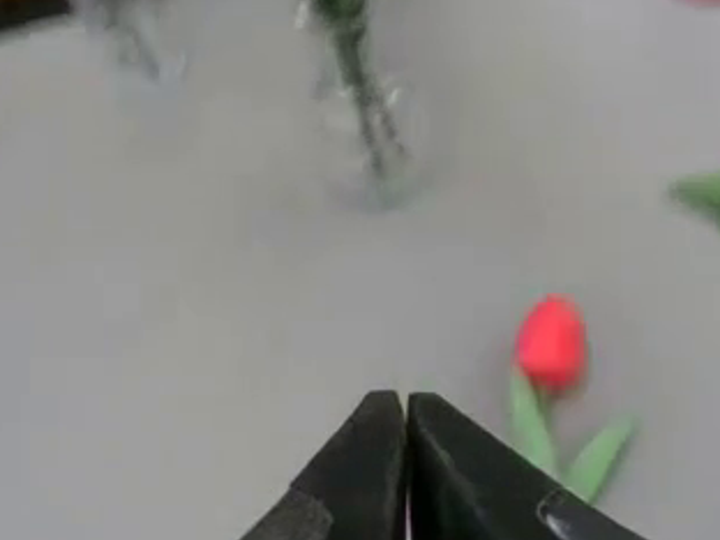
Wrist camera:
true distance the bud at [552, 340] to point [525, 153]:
164 millimeters
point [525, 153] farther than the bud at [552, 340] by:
119 millimeters
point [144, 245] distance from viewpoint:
508 millimeters
